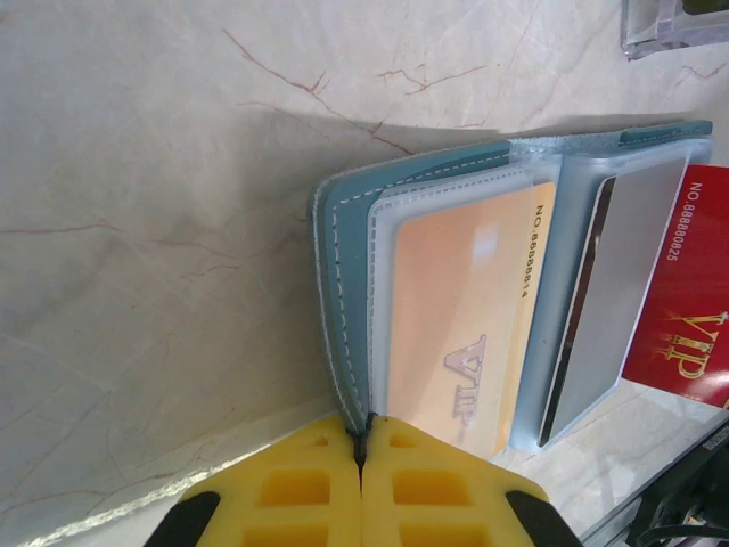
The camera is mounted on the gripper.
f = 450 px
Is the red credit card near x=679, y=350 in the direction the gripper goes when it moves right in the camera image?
yes
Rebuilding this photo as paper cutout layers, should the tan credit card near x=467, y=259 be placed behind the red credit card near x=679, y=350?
no
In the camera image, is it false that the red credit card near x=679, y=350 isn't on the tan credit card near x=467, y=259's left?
no
